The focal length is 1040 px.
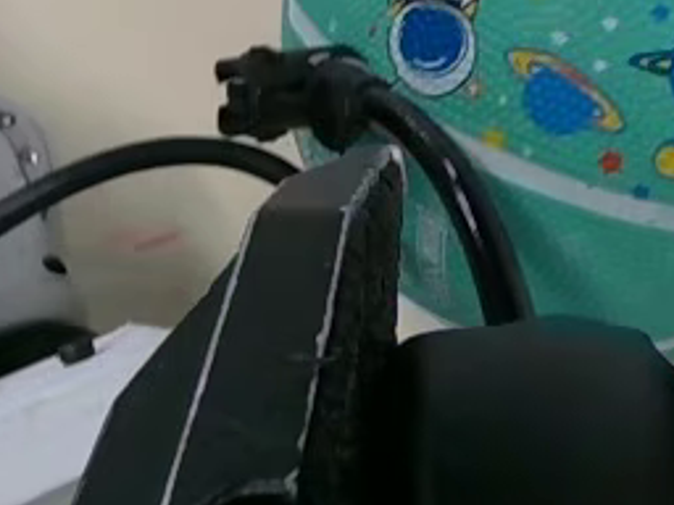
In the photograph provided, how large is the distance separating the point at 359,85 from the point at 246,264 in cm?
13.0

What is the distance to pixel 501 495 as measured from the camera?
71mm

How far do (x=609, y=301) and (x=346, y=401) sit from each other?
157 mm

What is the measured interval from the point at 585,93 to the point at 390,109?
0.04 metres

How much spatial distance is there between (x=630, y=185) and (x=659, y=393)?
12.9 cm

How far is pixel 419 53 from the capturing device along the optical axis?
0.21 meters

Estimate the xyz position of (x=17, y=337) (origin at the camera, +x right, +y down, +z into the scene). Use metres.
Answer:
(-0.066, 0.017, 0.229)

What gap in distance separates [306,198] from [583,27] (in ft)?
0.41

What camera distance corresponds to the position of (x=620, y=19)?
0.625 feet

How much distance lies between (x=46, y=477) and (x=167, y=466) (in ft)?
0.35

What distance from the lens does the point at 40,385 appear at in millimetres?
175

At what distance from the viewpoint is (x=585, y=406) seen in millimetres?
76

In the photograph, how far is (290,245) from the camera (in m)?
0.08

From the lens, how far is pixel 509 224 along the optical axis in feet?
0.70

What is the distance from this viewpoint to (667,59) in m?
0.19

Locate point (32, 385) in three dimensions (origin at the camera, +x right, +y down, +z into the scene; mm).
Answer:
(-48, 21, 176)

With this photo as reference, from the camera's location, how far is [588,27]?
0.631 ft

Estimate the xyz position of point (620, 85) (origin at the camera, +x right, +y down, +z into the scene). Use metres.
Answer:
(0.055, -0.032, 0.193)
